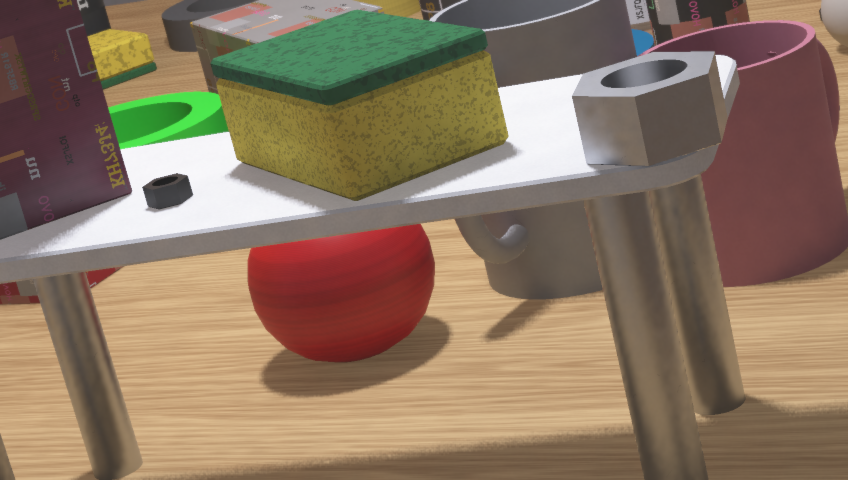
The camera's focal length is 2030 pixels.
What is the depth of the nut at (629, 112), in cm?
56.6
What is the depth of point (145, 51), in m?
1.42
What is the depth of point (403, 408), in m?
0.75
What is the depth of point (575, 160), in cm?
57.8
